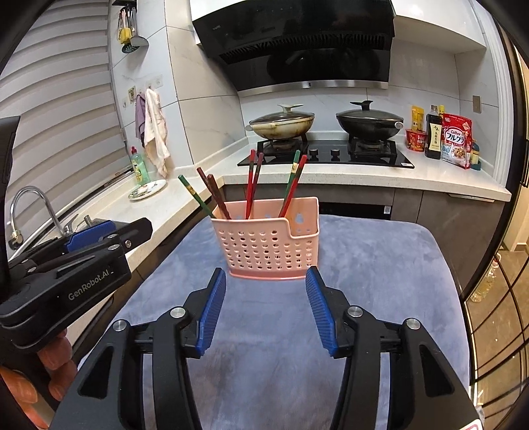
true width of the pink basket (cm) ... 17.7
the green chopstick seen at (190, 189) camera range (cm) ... 29.8
